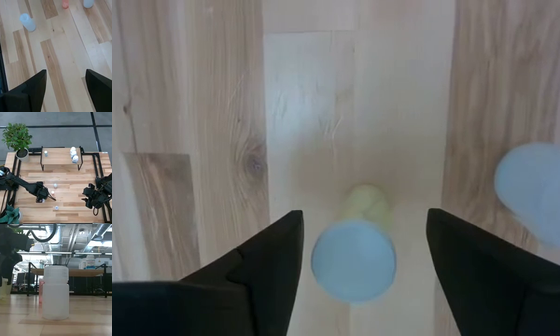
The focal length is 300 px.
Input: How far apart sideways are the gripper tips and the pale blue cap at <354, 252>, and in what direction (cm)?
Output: 0.5 cm to the left
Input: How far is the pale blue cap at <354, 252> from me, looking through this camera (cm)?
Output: about 9.0 cm
